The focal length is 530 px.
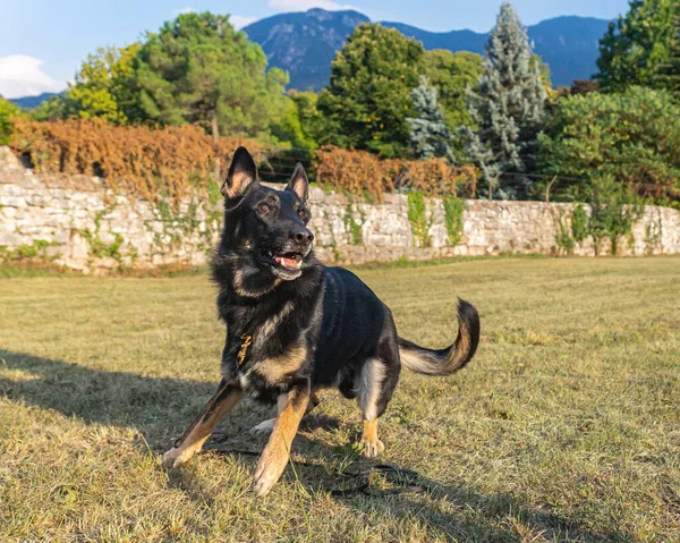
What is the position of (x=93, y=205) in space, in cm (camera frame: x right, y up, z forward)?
(-685, 183, 1486)

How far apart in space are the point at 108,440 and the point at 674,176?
3146 centimetres

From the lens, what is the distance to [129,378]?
4984mm

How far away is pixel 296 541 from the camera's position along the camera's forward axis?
2.12 meters

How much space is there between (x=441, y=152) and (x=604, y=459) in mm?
28295

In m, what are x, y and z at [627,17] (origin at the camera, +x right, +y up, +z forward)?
(20.86, 18.44, 38.84)

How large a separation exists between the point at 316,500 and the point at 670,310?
8.32 meters

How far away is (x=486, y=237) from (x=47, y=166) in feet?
53.6

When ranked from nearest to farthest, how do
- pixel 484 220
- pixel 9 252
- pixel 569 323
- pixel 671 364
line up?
pixel 671 364 → pixel 569 323 → pixel 9 252 → pixel 484 220

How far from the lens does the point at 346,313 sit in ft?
11.2

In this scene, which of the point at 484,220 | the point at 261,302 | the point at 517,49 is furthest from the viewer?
the point at 517,49

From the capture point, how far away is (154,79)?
31.6m

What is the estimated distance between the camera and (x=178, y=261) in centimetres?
1639

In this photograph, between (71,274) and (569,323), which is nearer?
(569,323)

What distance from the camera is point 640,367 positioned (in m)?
4.96

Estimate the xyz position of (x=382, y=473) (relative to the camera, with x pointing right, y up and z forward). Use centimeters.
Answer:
(22, -107, 283)

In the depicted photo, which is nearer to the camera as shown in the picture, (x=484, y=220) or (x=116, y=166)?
(x=116, y=166)

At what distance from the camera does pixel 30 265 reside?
13.9 m

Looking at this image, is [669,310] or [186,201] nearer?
[669,310]

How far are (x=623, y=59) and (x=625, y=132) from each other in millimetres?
13782

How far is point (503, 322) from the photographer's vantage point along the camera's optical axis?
8.11 metres

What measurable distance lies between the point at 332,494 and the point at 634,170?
30.0 m

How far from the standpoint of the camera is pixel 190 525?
7.33 ft
